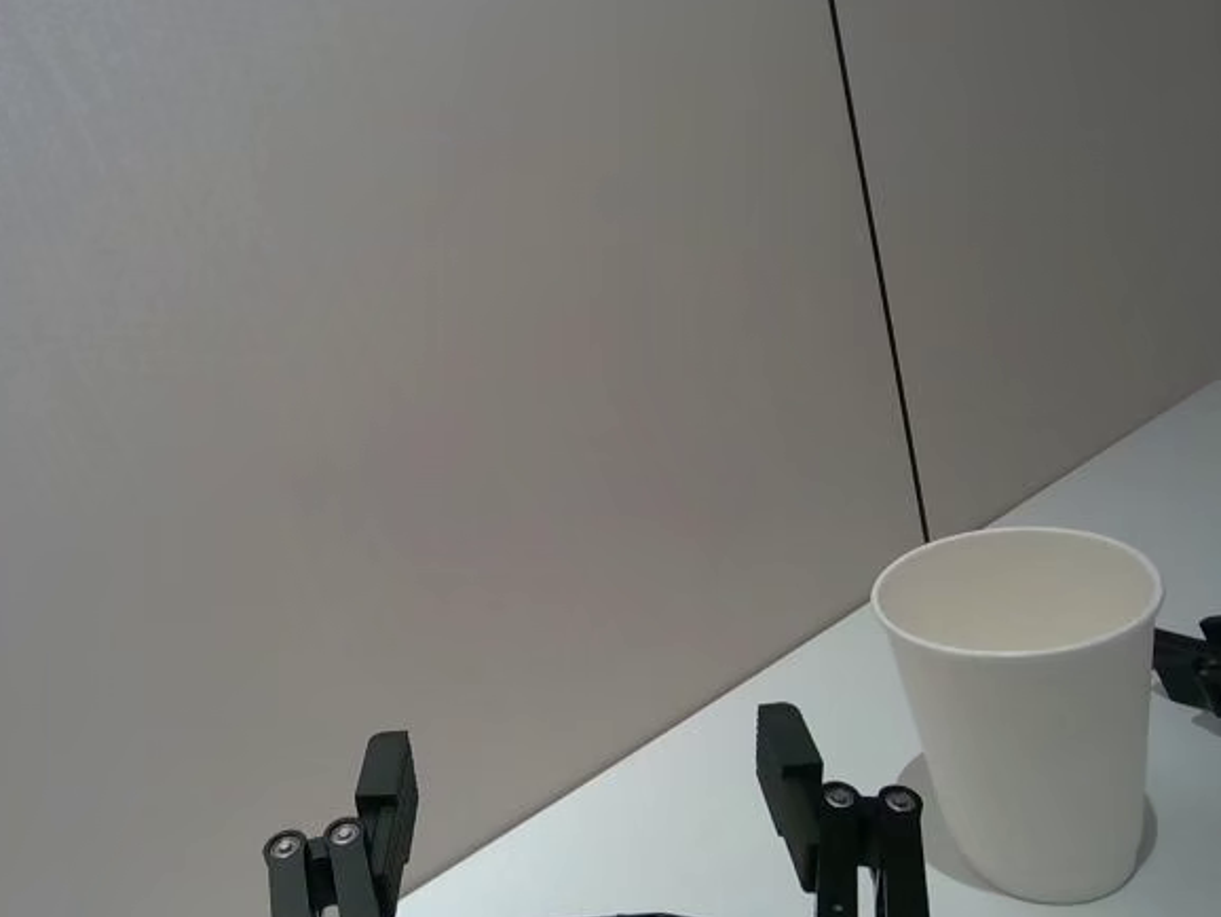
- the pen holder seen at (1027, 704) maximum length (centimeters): 12
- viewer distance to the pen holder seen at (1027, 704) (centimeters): 24
